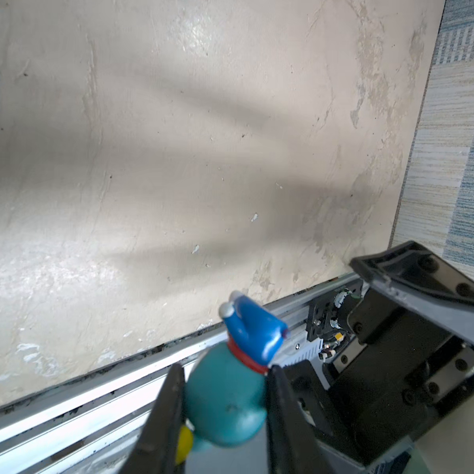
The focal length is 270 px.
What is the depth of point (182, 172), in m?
0.222
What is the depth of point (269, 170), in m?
0.295
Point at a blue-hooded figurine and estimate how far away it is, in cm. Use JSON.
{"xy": [224, 392], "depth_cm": 8.0}
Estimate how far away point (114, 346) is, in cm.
21.5
